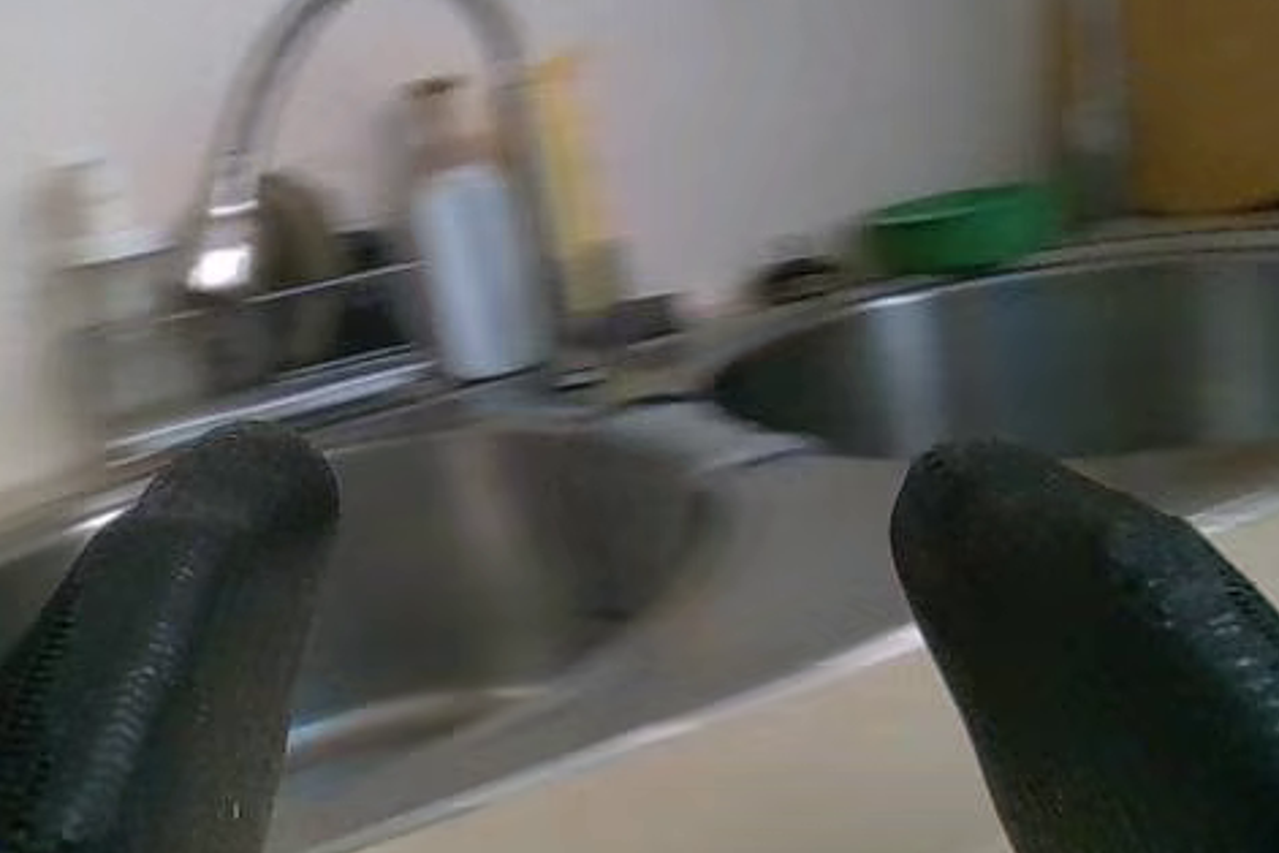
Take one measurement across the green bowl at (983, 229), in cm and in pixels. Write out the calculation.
Physical size ~ 13.4 cm
Edges: (863, 248), (1059, 218)
Apparent size = sqrt((1059 - 863)**2 + (248 - 218)**2) = 198 px
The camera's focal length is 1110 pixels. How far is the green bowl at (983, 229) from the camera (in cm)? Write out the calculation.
Distance = focal length * physical size / apparent size = 1110 * 13.4 / 198 = 75.1 cm
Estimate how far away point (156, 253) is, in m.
0.65
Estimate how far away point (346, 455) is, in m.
0.61
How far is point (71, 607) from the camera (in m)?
0.07
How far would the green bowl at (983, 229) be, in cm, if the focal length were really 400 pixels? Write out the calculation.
Distance = focal length * physical size / apparent size = 400 * 13.4 / 198 = 27.1 cm
